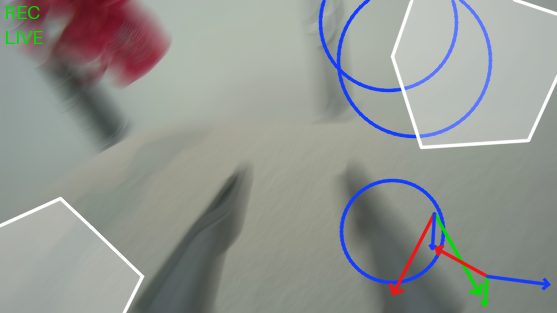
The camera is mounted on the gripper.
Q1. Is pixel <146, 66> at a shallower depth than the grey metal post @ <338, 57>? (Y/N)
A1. Y

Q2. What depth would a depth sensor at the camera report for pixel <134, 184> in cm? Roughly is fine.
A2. 37

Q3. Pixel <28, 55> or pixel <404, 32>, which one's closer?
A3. pixel <404, 32>

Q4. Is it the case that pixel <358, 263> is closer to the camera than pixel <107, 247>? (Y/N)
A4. Y

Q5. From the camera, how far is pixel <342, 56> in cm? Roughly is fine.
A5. 62

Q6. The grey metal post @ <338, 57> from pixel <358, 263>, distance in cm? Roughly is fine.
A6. 58

